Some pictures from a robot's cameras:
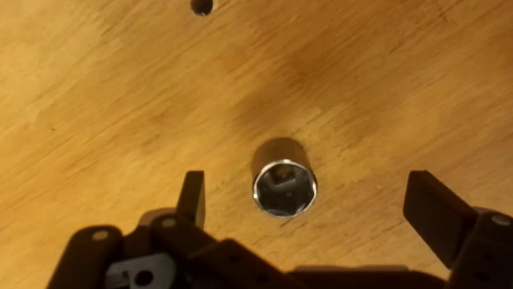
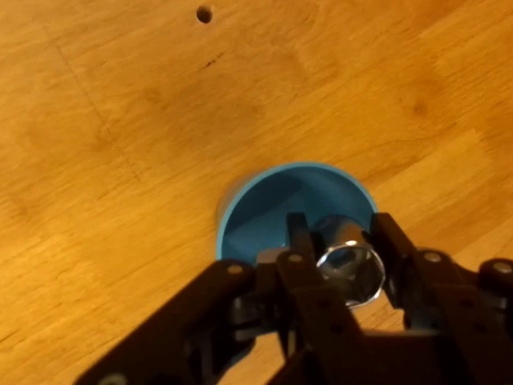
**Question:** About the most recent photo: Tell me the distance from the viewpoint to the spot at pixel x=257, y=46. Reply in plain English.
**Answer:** The spot at pixel x=257, y=46 is at a depth of 24.7 centimetres.

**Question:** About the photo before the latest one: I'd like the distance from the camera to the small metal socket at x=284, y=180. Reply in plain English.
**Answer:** The distance from the camera to the small metal socket at x=284, y=180 is 16.1 centimetres.

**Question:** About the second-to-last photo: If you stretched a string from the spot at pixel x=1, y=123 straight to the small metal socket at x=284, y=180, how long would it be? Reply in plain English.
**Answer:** In the real scene, the spot at pixel x=1, y=123 and the small metal socket at x=284, y=180 are separated by 13.8 centimetres, point to point.

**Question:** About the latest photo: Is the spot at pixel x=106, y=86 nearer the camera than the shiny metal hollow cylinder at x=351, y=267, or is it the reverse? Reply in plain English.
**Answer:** Between the spot at pixel x=106, y=86 and the shiny metal hollow cylinder at x=351, y=267, the one more in the foreground is the shiny metal hollow cylinder at x=351, y=267.

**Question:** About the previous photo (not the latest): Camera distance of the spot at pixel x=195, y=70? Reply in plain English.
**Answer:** Along the camera's viewing axis, the spot at pixel x=195, y=70 is 16.7 centimetres out.

